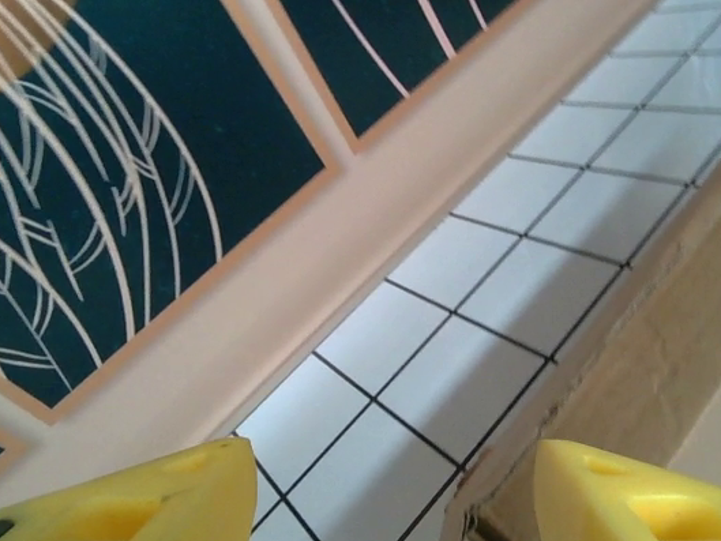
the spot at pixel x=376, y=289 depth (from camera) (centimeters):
53.0
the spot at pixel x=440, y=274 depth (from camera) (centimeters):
50.2
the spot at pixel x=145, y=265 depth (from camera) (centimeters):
44.6
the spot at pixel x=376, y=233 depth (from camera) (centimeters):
56.6
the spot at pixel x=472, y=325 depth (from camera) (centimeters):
43.9
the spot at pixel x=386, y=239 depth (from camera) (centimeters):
57.3
